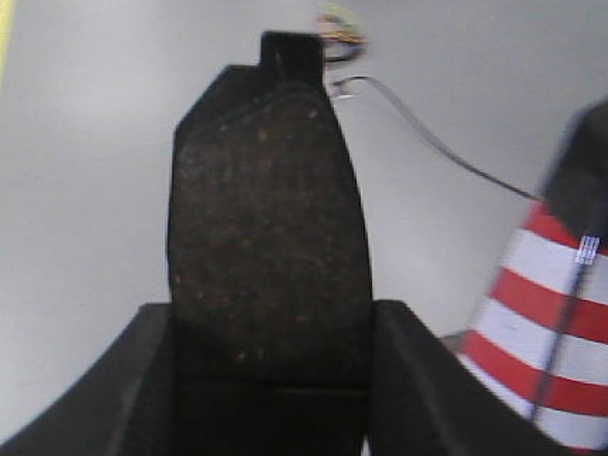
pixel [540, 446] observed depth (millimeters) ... 85
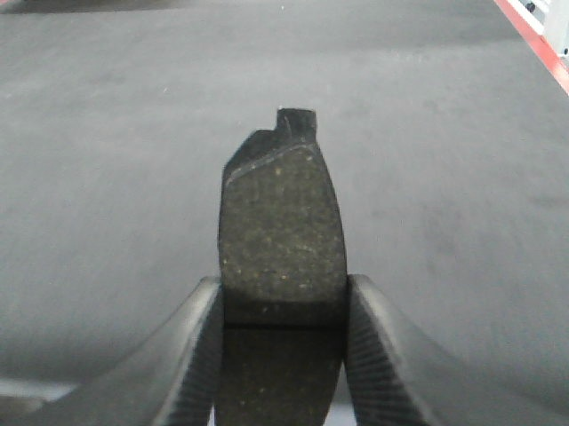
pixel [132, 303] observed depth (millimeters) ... 397
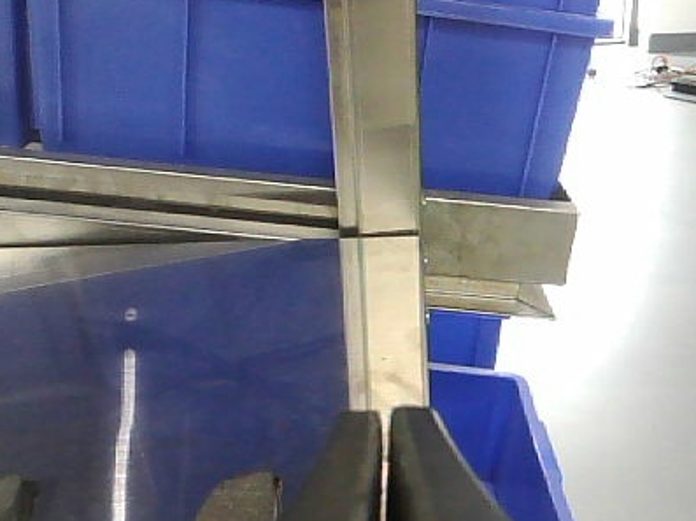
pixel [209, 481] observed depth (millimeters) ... 385
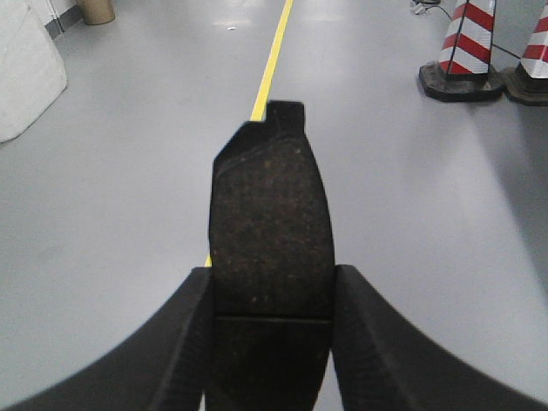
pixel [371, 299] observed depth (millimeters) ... 111
